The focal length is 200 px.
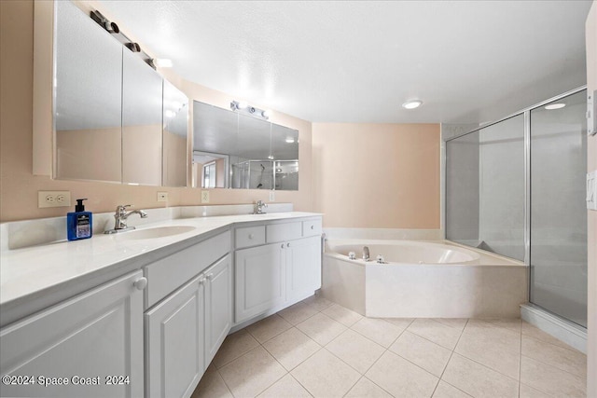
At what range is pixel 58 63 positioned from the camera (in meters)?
0.87

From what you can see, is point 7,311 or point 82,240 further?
point 82,240

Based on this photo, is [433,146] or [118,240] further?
[433,146]

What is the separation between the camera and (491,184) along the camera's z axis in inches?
95.0

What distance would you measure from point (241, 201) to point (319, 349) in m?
1.41

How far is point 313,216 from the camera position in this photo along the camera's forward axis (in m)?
1.95

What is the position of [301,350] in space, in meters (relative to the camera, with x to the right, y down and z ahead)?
(0.02, 1.05, 1.40)

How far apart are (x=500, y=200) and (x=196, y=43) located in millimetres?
3274

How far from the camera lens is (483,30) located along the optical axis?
1192 mm

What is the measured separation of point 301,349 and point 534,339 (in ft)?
5.65

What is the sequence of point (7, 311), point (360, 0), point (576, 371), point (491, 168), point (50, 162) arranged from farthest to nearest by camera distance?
point (491, 168)
point (576, 371)
point (360, 0)
point (50, 162)
point (7, 311)

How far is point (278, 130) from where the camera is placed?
2301 millimetres

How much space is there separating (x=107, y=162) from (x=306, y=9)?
1.33 metres

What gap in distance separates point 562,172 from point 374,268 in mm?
1836

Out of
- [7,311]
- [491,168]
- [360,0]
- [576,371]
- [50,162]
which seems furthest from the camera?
[491,168]

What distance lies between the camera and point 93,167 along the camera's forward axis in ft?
3.35

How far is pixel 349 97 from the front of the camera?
78.5 inches

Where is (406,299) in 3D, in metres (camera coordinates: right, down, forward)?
(0.96, 0.89, 1.80)

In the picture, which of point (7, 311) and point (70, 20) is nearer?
point (7, 311)

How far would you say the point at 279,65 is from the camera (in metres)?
1.52

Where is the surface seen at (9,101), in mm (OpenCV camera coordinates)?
(-1066, -362, 749)

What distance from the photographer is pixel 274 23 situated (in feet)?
3.82

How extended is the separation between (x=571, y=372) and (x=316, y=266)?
5.53ft
